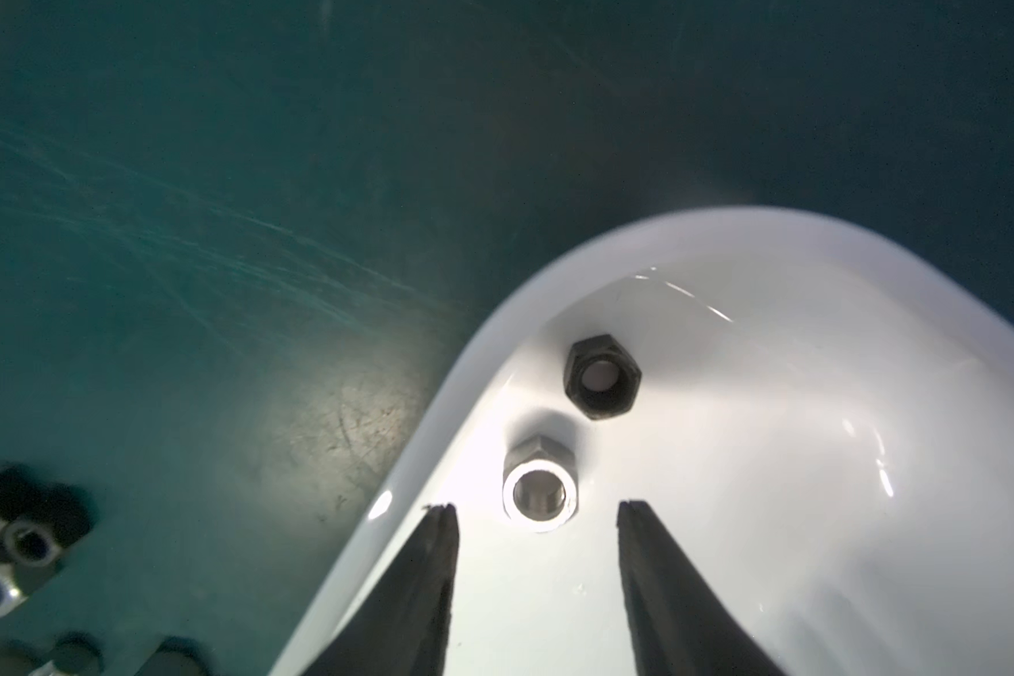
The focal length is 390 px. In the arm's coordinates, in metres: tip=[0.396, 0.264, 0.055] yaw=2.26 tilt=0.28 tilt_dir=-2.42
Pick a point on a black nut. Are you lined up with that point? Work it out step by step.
Black nut: pixel (603, 378)
Going straight down, the gripper lands at: (543, 478)
Offset right in the picture: about 0.018 m
Offset up in the picture: about 0.031 m
Picture right, in the arm's axes = (cos(yaw), sin(yaw)) = (cos(2.26), sin(2.26)) = (-0.636, 0.772)
Picture up, in the arm's axes = (-sin(yaw), cos(yaw)) = (-0.772, -0.636)
Move = offset right * picture right + offset up * picture up = 0.018 * (-0.636, 0.772) + 0.031 * (-0.772, -0.636) = (-0.035, -0.006) m
Target = tip + move = (0.396, 0.264) + (-0.035, -0.006) = (0.361, 0.258) m
Length of the move = sqrt((-0.035)^2 + (-0.006)^2) = 0.036 m
Lined up (within 0.02 m)? 0.036 >= 0.02, so no
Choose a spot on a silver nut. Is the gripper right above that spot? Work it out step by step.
Silver nut: pixel (538, 491)
Going straight down, the gripper lands at: (543, 478)
Offset right in the picture: about -0.001 m
Offset up in the picture: about -0.004 m
Picture right, in the arm's axes = (cos(yaw), sin(yaw)) = (cos(2.26), sin(2.26)) = (-0.636, 0.772)
Picture up, in the arm's axes = (-sin(yaw), cos(yaw)) = (-0.772, -0.636)
Move = offset right * picture right + offset up * picture up = -0.001 * (-0.636, 0.772) + (-0.004) * (-0.772, -0.636) = (0.004, 0.002) m
Target = tip + move = (0.396, 0.264) + (0.004, 0.002) = (0.400, 0.266) m
Length of the move = sqrt(0.004^2 + 0.002^2) = 0.004 m
Lined up (within 0.02 m)? 0.004 < 0.02, so yes
